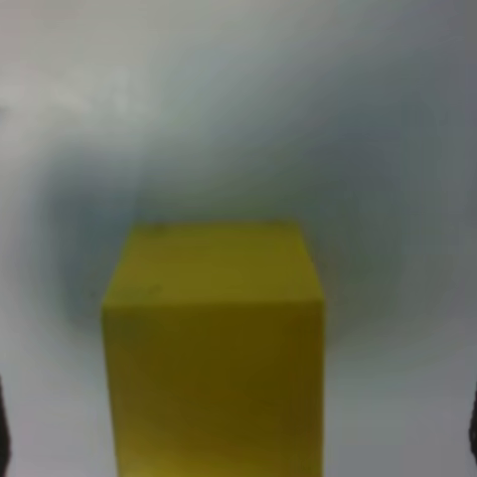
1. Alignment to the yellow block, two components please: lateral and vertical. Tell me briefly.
0.3 centimeters left and 2.7 centimeters up, roughly.
